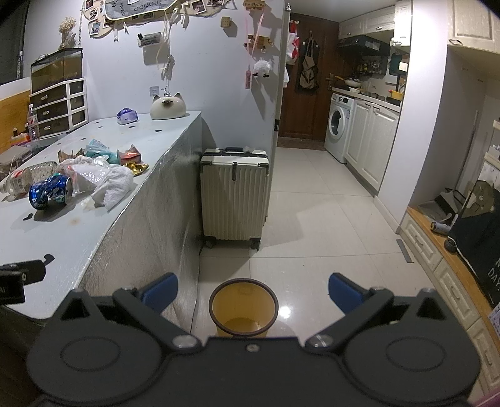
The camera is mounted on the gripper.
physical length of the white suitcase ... 52.4 centimeters
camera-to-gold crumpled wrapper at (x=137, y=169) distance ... 48.3 centimeters
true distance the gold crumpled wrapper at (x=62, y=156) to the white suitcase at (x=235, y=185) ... 82.6 centimeters
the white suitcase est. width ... 35.4 centimeters
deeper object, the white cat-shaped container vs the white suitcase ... The white suitcase
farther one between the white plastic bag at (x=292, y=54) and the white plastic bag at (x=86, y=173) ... The white plastic bag at (x=292, y=54)
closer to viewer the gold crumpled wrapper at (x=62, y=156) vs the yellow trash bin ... The gold crumpled wrapper
